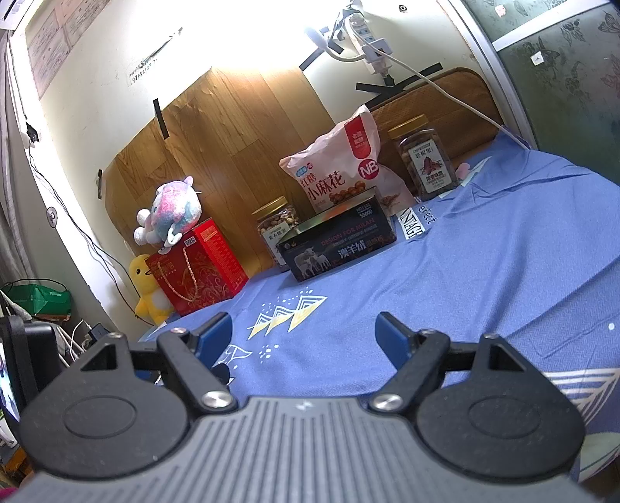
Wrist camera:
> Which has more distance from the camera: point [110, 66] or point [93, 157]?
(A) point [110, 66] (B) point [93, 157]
(B)
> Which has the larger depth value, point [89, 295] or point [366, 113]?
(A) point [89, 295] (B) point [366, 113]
(A)
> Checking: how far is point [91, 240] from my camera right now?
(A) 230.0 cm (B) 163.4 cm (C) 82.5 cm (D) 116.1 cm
(C)
